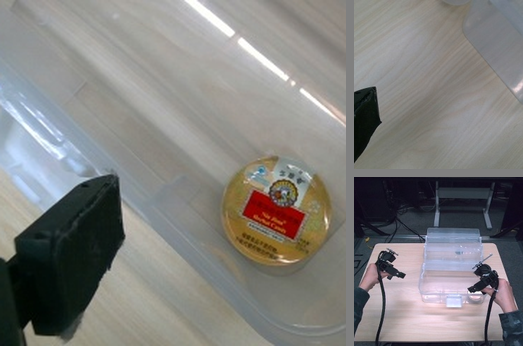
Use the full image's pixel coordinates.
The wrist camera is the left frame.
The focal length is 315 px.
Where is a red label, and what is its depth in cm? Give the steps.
Location: (277, 211)
Opposite edges: (246, 202), (298, 227)
Apparent size = sqrt((298 - 246)^2 + (227 - 202)^2) = 58 px
Real size ≈ 3.5 cm
Distance = focal length * real size / apparent size = 315 * 3.5 / 58 = 19.0 cm
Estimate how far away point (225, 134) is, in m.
0.231
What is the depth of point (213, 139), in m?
0.231
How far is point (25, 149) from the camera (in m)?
0.170
